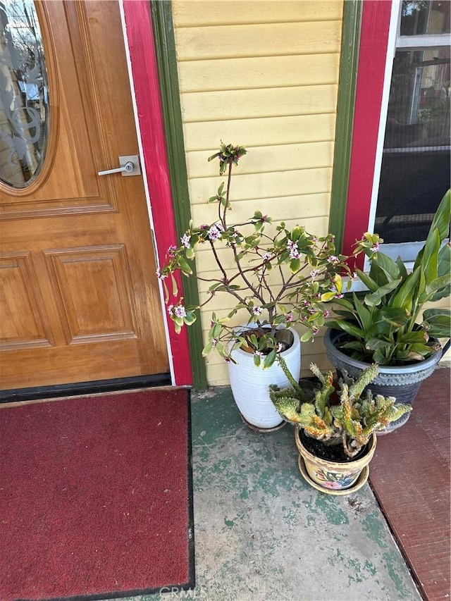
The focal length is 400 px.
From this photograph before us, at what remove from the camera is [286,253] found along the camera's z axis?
1.51 m

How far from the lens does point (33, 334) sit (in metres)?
2.10

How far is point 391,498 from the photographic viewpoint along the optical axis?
1.55m

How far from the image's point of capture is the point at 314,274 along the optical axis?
5.11 ft

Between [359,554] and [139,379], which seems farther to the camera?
[139,379]

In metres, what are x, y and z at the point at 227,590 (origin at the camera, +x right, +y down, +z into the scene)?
(0.01, 0.94, 1.30)

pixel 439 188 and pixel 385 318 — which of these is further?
pixel 439 188

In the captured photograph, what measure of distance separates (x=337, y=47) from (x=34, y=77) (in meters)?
1.22

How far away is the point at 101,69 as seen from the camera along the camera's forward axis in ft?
5.33

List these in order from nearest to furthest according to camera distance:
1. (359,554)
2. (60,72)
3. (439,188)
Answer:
(359,554)
(60,72)
(439,188)

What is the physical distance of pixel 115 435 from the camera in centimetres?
189

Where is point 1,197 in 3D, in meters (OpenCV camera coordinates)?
(-1.01, -0.46, 1.81)

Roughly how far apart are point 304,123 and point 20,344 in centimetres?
177

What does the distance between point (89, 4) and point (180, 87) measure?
1.50 ft

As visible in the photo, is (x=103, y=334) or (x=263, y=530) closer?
(x=263, y=530)

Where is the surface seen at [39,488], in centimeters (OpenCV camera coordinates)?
(-77, 79, 167)

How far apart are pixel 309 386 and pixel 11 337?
1554 millimetres

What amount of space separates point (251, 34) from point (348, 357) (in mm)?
1329

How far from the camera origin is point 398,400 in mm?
1745

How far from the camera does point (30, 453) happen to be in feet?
6.03

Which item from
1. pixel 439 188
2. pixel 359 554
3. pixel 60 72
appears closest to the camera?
pixel 359 554

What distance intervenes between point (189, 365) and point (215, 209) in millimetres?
814

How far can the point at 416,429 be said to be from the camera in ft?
6.06
